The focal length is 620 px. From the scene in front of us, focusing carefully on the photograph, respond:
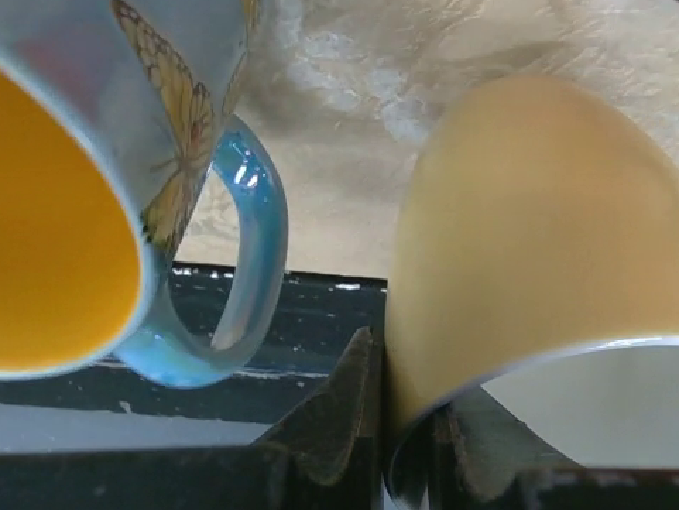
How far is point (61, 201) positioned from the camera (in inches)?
5.34

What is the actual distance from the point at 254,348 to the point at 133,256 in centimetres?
6.4

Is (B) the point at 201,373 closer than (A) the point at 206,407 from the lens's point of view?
Yes

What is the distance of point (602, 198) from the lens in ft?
0.340

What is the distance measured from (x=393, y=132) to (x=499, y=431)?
0.147m

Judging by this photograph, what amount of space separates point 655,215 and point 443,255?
38mm

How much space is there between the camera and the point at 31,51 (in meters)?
0.083

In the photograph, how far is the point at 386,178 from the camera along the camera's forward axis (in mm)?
228

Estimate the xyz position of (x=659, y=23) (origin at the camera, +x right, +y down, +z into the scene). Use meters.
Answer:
(0.097, -0.070, 0.176)

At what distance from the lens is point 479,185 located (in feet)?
0.389

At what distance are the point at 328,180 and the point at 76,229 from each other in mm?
113

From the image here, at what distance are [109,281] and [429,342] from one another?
61 millimetres

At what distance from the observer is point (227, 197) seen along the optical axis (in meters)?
0.241

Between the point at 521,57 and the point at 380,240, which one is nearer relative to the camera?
the point at 521,57

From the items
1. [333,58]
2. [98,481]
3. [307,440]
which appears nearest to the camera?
[98,481]

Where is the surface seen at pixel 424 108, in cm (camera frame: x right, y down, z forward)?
(2.9, -4.9, 20.6)

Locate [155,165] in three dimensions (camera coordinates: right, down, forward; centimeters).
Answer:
(-2.8, -1.4, 10.0)

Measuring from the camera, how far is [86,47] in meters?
0.091

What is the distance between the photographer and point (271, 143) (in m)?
0.222

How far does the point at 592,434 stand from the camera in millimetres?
138

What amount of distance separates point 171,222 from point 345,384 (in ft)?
0.131

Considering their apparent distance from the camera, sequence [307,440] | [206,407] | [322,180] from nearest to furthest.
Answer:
1. [307,440]
2. [322,180]
3. [206,407]

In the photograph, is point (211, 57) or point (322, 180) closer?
point (211, 57)
